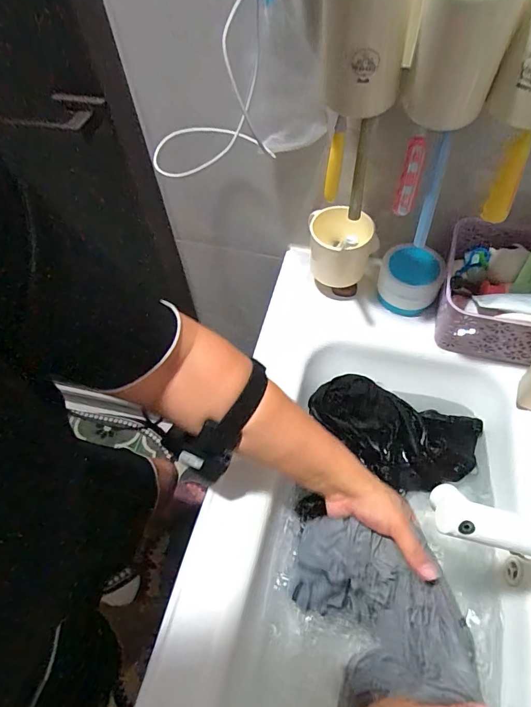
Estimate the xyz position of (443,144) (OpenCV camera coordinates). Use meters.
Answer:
(0.158, -0.182, 0.352)

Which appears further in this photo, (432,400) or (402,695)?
(432,400)

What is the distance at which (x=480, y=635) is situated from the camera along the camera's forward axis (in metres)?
0.440

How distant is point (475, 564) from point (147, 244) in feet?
2.223

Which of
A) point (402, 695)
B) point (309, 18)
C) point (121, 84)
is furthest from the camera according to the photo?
point (121, 84)

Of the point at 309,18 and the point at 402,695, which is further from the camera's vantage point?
the point at 309,18

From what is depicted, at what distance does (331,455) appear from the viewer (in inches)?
15.35

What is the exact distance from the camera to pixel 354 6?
33.4 cm

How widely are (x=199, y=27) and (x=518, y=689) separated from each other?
2.520 feet

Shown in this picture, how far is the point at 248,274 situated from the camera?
758mm

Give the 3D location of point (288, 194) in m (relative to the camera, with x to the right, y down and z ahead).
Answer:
(0.036, -0.225, 0.590)

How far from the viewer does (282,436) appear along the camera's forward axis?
0.382 m

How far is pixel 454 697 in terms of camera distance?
0.317 m

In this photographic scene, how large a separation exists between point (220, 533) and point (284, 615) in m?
0.120

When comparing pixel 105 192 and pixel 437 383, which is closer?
pixel 437 383

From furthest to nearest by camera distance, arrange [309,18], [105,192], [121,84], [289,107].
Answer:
[105,192], [121,84], [289,107], [309,18]

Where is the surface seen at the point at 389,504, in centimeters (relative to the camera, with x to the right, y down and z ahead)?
(12.0, 14.5, 37.9)

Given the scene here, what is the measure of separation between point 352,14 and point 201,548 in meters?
0.523

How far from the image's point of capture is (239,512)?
18.03 inches

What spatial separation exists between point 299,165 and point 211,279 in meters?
0.310

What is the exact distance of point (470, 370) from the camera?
0.558 m

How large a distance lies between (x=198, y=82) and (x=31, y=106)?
248mm

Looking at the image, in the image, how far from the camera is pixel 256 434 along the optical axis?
0.376m
